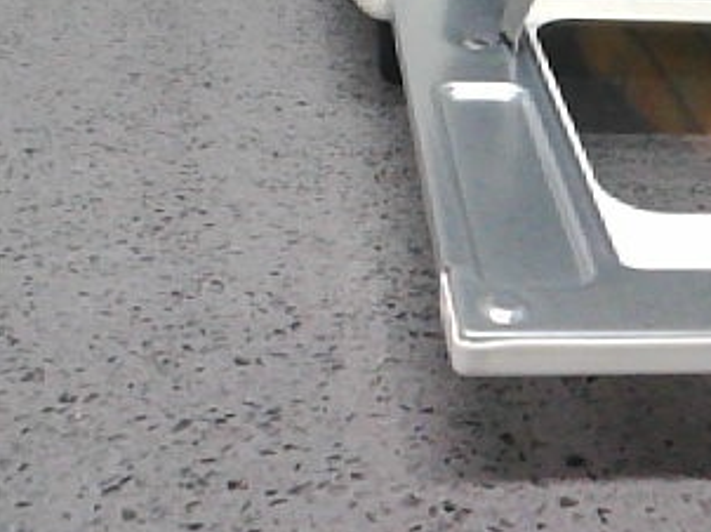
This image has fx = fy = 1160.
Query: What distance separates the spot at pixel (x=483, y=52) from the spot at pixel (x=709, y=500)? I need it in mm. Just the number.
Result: 107
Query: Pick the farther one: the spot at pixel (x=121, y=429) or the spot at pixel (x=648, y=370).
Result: spot at pixel (x=121, y=429)
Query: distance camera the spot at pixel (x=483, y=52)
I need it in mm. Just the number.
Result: 244
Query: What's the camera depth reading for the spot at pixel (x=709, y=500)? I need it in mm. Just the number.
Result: 184
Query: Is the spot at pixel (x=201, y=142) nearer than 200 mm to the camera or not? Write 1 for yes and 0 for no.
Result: 0
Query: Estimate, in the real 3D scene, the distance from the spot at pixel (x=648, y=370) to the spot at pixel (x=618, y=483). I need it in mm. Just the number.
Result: 29
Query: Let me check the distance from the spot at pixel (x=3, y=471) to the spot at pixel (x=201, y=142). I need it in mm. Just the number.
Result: 120
